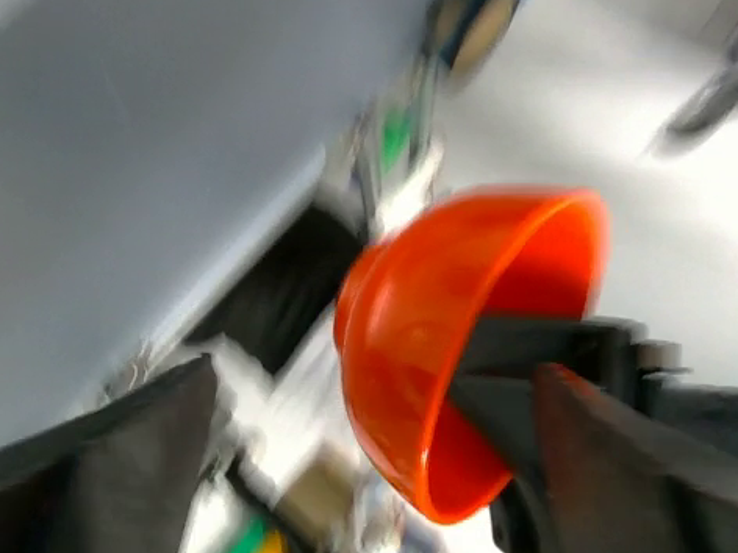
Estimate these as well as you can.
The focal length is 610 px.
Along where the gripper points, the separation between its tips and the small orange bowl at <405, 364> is 0.6 inches.
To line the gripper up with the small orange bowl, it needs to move 0.3 inches to the right.
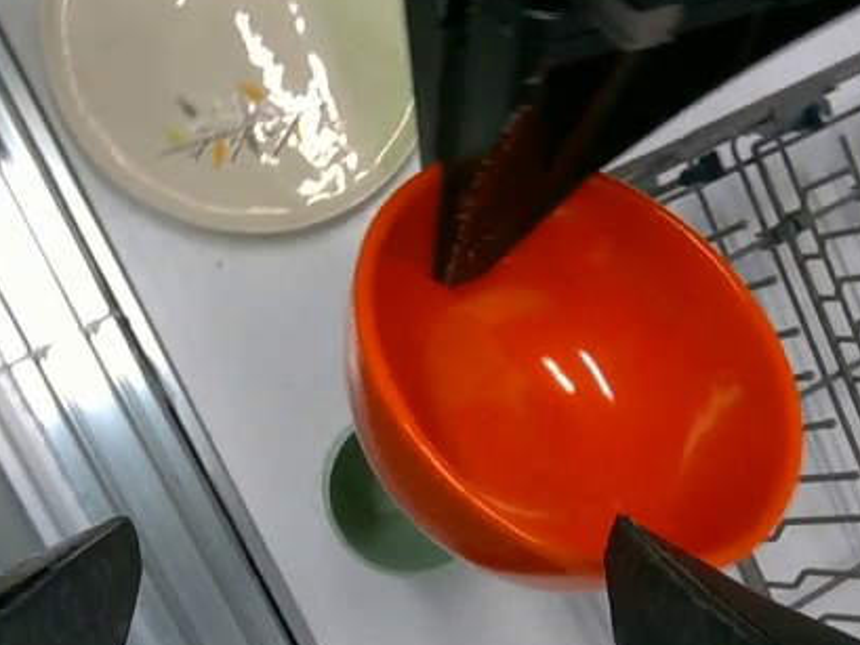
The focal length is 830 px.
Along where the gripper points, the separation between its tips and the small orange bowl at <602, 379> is 3.1 inches.
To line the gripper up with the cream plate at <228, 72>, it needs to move 3.4 inches to the left.
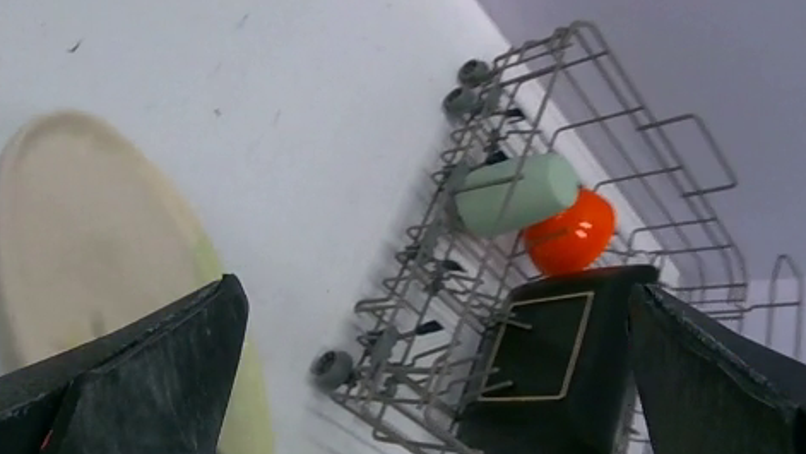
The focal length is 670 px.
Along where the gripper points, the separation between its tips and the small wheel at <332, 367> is 6.9 inches.
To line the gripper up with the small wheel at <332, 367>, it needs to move 4.1 inches to the left.
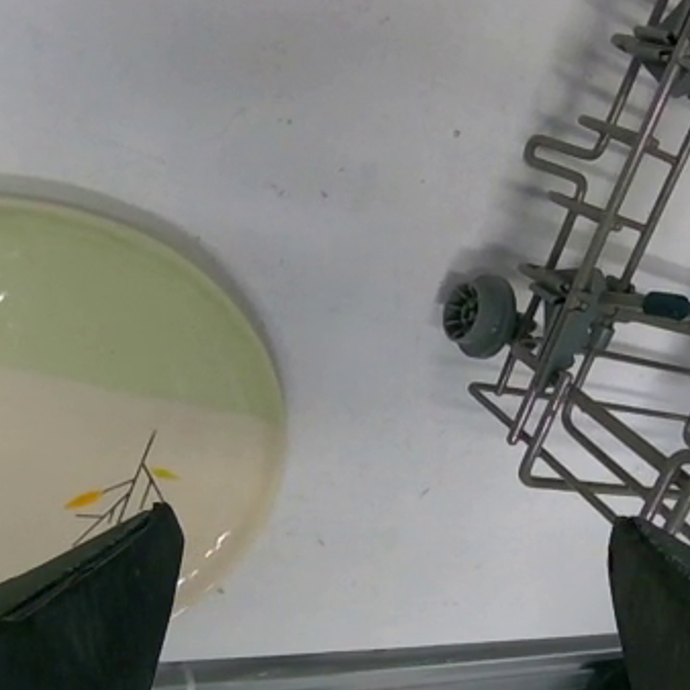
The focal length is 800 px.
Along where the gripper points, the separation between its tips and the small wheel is 6.6 inches.
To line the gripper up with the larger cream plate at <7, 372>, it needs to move 5.7 inches to the left.
